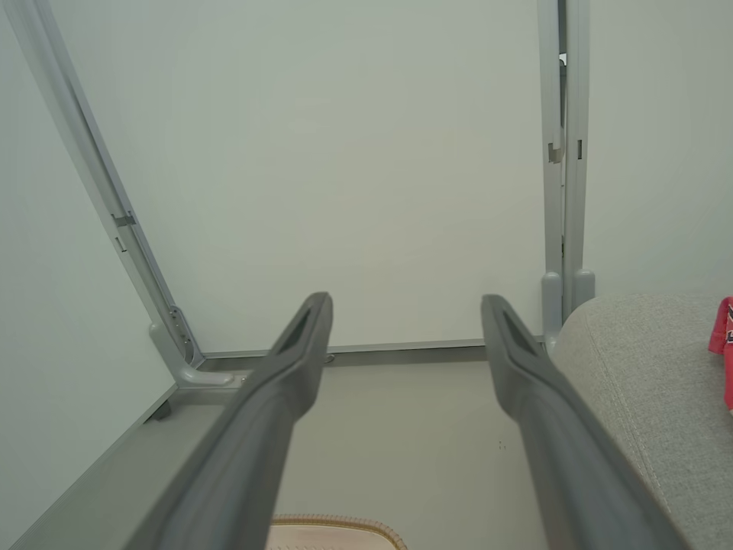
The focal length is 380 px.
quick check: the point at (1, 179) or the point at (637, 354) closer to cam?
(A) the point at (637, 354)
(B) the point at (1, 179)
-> (A)
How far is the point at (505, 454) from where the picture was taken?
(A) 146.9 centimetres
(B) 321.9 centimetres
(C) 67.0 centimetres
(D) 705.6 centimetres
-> (C)
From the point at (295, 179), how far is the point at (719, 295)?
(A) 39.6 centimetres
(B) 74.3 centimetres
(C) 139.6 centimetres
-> (B)
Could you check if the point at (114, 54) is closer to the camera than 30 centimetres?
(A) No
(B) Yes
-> (A)
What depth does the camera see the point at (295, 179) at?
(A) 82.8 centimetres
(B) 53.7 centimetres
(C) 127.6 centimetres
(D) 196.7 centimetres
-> (A)
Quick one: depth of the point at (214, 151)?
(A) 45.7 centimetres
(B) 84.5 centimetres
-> (B)
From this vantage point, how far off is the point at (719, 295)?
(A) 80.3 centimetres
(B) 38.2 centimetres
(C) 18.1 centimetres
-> (B)
